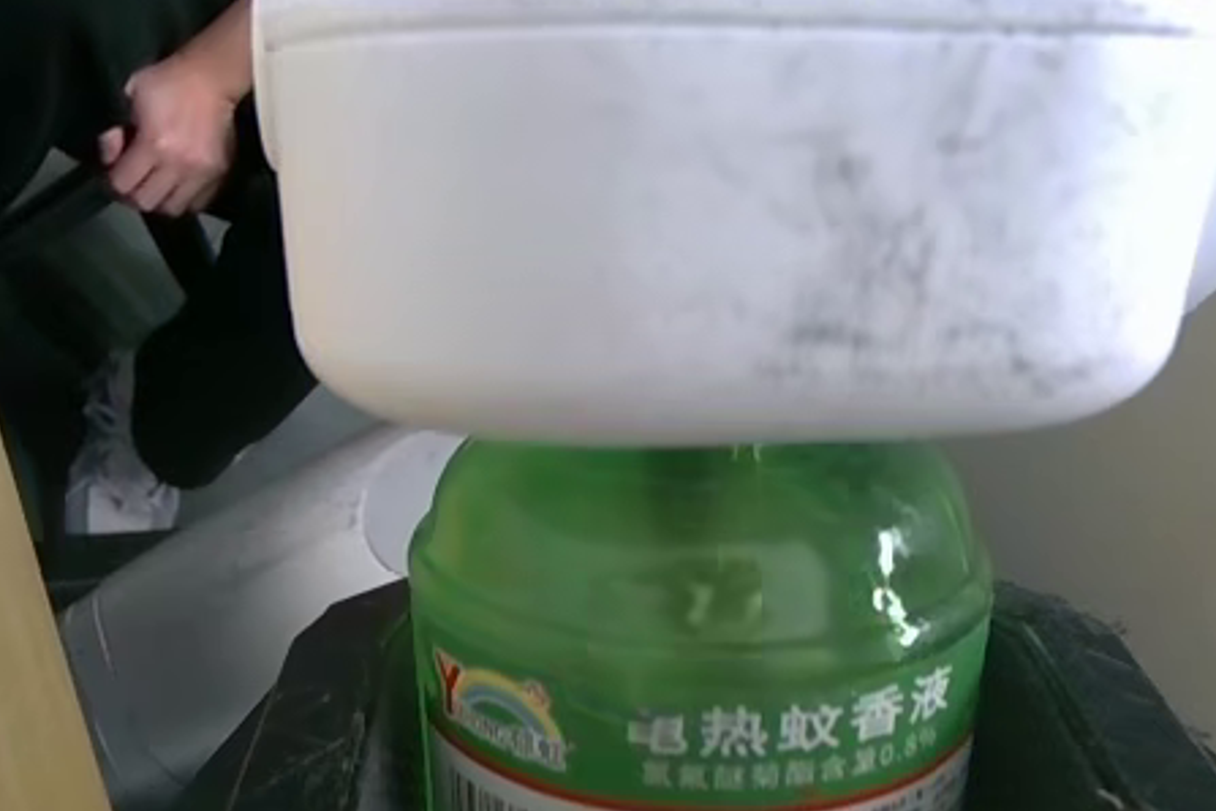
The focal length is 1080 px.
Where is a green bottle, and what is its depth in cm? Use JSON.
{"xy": [700, 662], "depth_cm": 6.3}
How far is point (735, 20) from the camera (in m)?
0.049
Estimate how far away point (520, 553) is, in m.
0.067
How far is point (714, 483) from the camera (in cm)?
6.4
